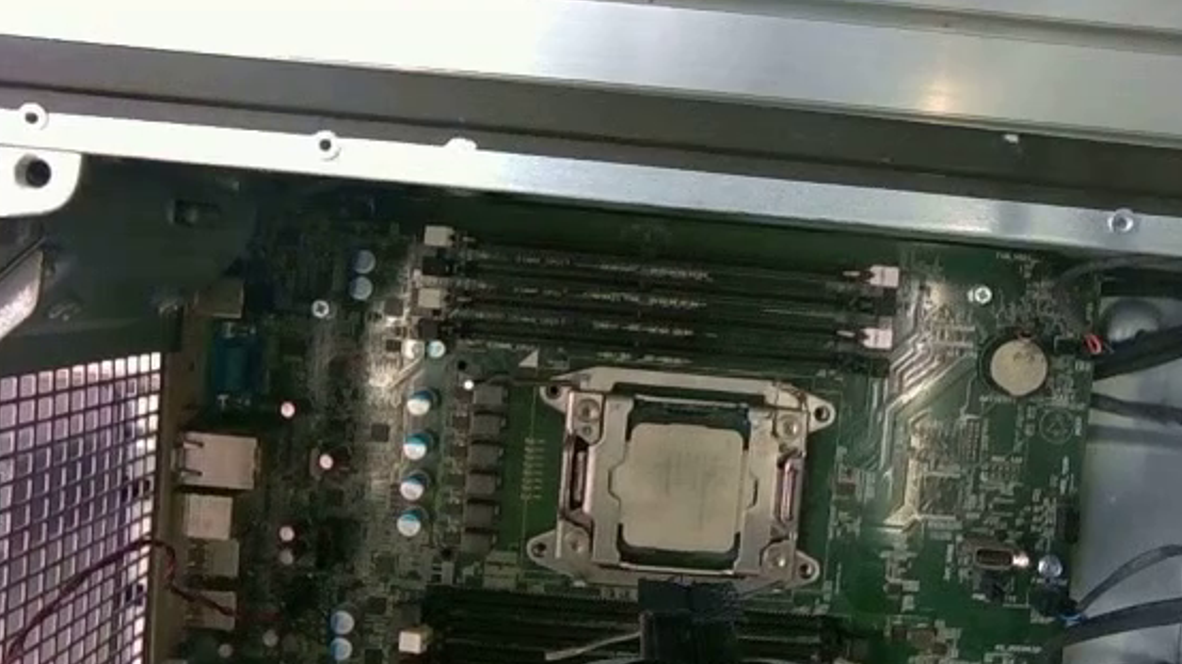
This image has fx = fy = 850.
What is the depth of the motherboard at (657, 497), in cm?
28.9
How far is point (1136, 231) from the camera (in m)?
0.15
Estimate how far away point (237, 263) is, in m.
0.28
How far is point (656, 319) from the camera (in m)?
0.30
